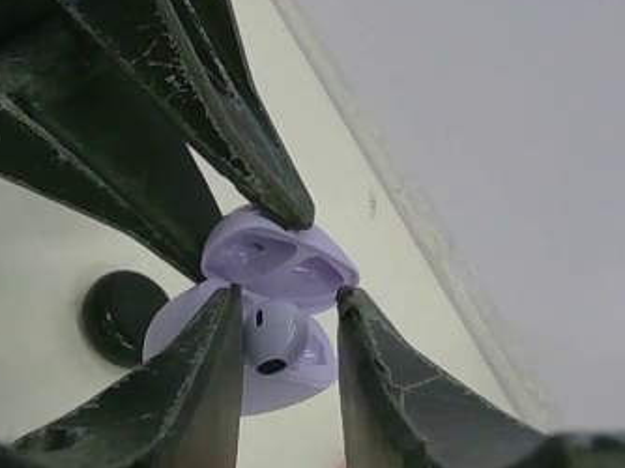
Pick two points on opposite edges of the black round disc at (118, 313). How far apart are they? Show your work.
True size ≈ 4.4 cm
Opposite edges: (101, 354), (137, 273)
Apparent size = √((137 - 101)² + (354 - 273)²) = 89 px
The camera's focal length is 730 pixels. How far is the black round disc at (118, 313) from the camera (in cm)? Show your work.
Depth = focal length × true size / apparent size = 730 × 4.4 / 89 = 36.1 cm
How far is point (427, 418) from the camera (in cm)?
8.1
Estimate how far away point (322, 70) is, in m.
0.69
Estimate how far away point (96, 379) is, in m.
0.33
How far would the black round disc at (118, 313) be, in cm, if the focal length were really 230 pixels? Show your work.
Depth = focal length × true size / apparent size = 230 × 4.4 / 89 = 11.4 cm
